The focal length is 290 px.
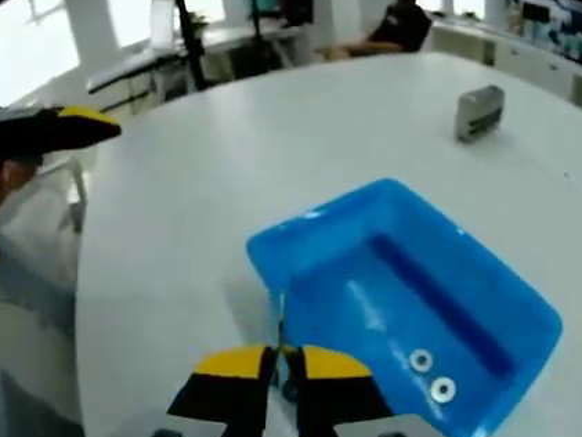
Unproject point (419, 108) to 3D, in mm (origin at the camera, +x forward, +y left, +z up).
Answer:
(451, -227, 189)

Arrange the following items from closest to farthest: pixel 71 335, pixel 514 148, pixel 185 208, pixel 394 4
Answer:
pixel 71 335, pixel 185 208, pixel 514 148, pixel 394 4

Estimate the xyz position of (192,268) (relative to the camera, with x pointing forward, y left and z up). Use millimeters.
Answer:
(235, 82, -43)

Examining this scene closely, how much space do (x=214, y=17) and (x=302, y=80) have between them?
364.9cm

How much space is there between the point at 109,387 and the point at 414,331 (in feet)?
0.698

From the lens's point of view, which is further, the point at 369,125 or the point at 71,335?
the point at 369,125

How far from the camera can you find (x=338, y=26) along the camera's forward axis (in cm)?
333.8

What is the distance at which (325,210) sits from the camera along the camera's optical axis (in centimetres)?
19.6

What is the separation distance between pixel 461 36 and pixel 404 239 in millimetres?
3391

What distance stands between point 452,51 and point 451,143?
3.199 metres

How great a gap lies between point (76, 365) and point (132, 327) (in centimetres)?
7.2

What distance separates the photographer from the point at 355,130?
39.8 centimetres

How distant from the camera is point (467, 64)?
74.5cm

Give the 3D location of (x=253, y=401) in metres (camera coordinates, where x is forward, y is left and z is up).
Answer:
(0.065, 0.009, -0.048)

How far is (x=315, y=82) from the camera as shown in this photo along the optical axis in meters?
0.605

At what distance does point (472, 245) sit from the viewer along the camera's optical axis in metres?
0.157

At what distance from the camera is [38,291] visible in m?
0.184

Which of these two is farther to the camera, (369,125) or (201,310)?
(369,125)

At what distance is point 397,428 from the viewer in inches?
1.99

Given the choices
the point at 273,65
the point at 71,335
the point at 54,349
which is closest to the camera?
the point at 54,349

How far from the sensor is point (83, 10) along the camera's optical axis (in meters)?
2.296

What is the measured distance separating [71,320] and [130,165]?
10.47 inches

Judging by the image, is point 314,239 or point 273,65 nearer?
point 314,239
